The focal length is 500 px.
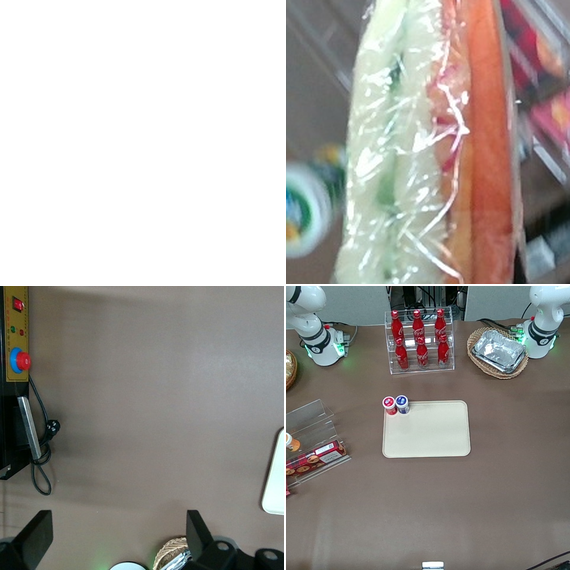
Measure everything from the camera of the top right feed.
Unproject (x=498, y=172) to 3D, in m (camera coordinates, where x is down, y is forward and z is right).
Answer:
(0.007, 0.124, 0.018)

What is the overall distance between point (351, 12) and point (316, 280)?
324mm

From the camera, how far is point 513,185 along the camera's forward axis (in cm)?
12.6

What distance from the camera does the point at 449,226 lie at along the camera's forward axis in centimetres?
11.6

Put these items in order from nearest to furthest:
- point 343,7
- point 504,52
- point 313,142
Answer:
1. point 504,52
2. point 343,7
3. point 313,142

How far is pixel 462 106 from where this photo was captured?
0.124 meters

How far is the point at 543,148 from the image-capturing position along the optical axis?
505 millimetres

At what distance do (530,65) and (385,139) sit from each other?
0.302 m

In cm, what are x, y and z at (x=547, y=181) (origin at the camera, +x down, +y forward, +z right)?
(4.1, 52.2, 12.5)

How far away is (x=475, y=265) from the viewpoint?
0.376 ft

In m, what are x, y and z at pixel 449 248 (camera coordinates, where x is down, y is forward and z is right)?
(0.023, 0.115, 0.005)

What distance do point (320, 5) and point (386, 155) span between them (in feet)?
1.538

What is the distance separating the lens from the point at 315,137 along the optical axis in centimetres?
59.4

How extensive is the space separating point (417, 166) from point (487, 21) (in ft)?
0.141

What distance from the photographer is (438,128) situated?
122mm

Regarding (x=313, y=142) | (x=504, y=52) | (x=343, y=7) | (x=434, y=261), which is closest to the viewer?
(x=434, y=261)

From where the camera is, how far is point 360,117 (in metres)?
0.131

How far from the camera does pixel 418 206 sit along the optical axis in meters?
0.118

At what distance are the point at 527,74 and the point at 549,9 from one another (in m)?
0.121

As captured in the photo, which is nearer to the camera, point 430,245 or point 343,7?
point 430,245

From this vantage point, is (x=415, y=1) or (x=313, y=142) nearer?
(x=415, y=1)

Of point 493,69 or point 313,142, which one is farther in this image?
point 313,142
